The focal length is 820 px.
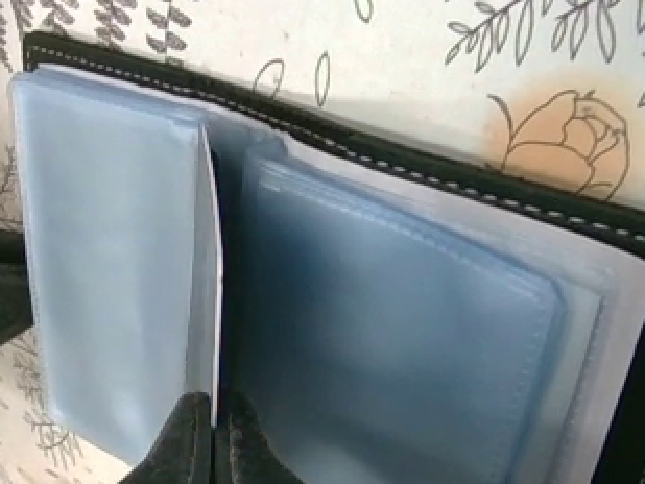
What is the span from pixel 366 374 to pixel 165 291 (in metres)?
0.051

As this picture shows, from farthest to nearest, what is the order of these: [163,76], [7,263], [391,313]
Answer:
[7,263] → [163,76] → [391,313]

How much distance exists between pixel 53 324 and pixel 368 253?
0.098 meters

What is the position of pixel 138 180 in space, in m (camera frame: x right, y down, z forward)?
(-0.037, -0.012, 0.163)

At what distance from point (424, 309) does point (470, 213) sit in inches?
0.67

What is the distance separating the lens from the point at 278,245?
0.485ft

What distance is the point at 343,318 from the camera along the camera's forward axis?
0.464ft

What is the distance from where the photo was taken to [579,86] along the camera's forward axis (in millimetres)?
113

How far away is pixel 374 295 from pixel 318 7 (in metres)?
0.048

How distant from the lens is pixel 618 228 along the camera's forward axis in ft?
0.369

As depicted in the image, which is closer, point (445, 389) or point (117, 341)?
point (445, 389)

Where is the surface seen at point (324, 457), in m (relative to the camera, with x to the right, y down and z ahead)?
(0.000, 0.041, 0.154)

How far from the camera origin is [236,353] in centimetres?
16.3

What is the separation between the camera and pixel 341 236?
13.7cm

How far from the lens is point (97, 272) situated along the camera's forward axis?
180 millimetres

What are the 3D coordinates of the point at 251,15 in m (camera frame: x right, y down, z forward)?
(-0.013, -0.040, 0.147)

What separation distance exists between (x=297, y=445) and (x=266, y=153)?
0.187ft

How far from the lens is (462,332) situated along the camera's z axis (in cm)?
12.6

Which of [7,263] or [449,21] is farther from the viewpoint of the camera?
[7,263]

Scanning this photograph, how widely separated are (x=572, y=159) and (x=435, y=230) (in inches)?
0.85

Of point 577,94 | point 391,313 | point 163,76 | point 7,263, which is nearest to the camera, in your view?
point 577,94

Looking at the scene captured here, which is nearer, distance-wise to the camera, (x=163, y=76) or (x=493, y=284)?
(x=493, y=284)

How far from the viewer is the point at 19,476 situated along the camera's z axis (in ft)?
0.940
